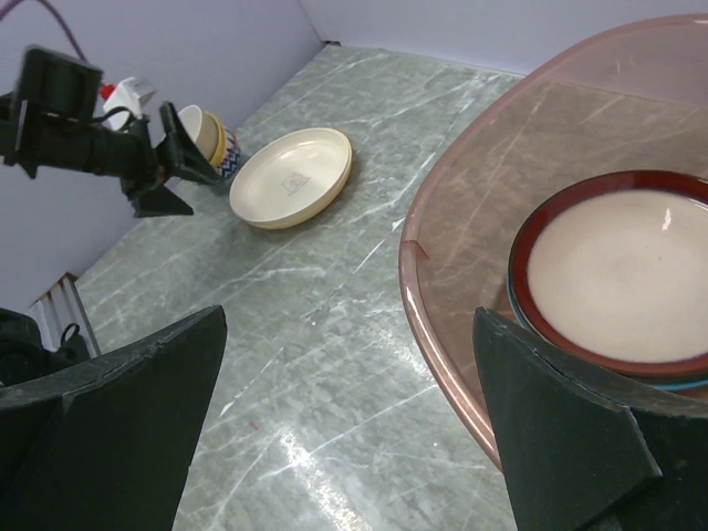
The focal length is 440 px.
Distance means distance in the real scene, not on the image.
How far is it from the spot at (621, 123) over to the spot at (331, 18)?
67.2 cm

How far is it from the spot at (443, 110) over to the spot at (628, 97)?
30.3 cm

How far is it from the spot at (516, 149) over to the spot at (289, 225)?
33.8 cm

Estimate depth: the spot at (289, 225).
61.5 cm or so.

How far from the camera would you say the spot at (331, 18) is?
The depth is 87.5 cm.

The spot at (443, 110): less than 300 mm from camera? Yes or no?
no

